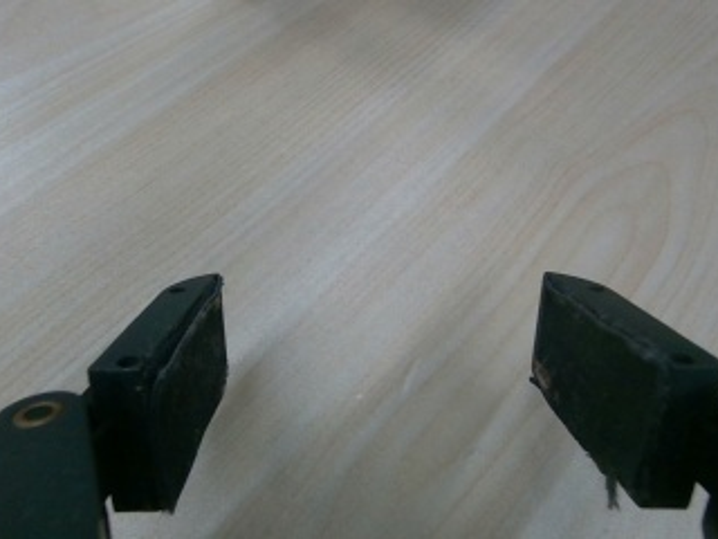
distance from camera to the point at (454, 335) in cm? Use a full sentence.
Relative to the camera, the point at (454, 335) sits at a depth of 12.3 cm.
distance from camera to the point at (120, 156) in cm? Use a full sentence.
Relative to the camera, the point at (120, 156) sits at a depth of 14.1 cm.
distance from camera to the point at (70, 162) in cm? Use a full sentence.
Relative to the camera, the point at (70, 162) sits at a depth of 13.9 cm.
